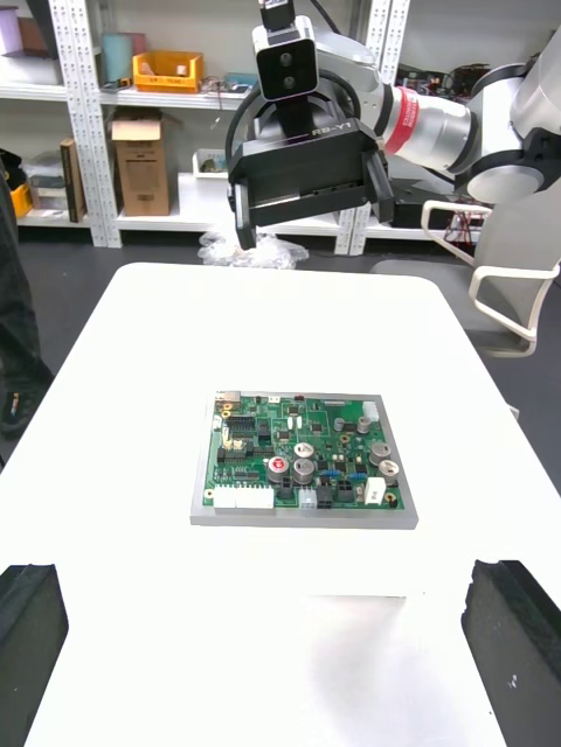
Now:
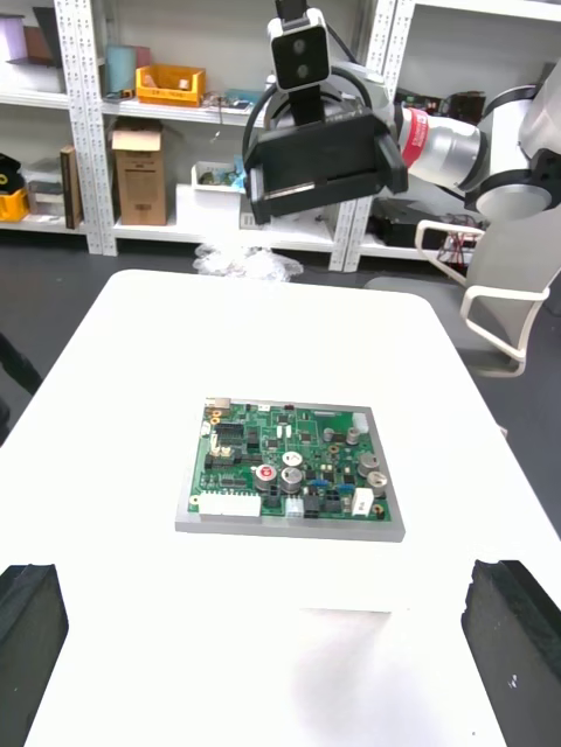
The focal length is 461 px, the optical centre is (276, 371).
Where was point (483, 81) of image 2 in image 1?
[487, 53]
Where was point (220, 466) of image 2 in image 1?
[232, 459]
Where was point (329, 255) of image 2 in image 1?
[334, 238]
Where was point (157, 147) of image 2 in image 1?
[157, 136]
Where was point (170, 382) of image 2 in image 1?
[179, 375]
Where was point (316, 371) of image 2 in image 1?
[324, 359]
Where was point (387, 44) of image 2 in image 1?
[387, 19]
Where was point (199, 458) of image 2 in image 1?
[211, 452]
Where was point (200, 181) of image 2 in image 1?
[202, 169]
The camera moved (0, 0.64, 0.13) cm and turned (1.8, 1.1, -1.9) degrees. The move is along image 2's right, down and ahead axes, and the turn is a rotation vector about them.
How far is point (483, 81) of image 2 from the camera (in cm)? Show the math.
In image 1: (487, 53)
Lens distortion: too large to triangulate
Depth by eye ≈ 261.9 cm
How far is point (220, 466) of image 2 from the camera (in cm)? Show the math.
In image 1: (232, 459)
Lens distortion: small
Without the rotation = (232, 459) rotated by (-1.8, -1.1, 1.9) degrees = (220, 473)
Disparity in y = 473 - 466 = 7 px, too small to triangulate
Depth by eye ≈ 43.2 cm
